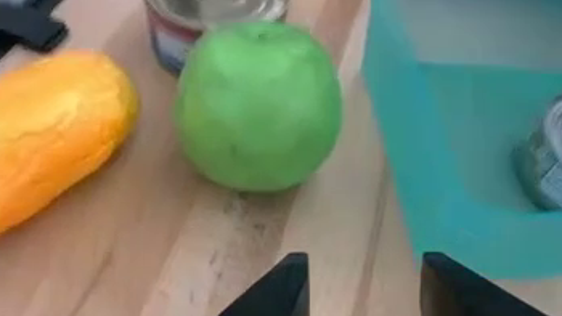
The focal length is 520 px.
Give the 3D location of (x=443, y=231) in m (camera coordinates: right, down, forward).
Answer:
(0.071, 0.032, 0.221)

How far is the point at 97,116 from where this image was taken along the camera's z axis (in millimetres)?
234

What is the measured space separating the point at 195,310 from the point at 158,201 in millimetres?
60

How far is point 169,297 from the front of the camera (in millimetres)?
225

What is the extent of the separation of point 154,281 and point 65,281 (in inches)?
1.45

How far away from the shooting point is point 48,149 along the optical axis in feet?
0.714

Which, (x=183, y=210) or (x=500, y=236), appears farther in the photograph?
(x=183, y=210)

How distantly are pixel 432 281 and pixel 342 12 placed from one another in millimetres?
324

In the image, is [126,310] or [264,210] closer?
[126,310]

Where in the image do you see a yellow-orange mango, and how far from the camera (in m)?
(13, 143), 0.210 m

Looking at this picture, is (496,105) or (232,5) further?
(496,105)

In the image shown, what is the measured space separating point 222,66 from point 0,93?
0.090m

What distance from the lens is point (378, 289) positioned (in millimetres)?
239

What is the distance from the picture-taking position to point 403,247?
25.7 cm

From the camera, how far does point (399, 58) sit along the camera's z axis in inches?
10.80

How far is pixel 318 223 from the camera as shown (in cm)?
26.0

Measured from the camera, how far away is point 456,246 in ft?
0.732

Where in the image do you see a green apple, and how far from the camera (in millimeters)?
(262,103), 225 millimeters

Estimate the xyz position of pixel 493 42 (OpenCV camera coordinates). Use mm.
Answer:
(148, -80, 355)
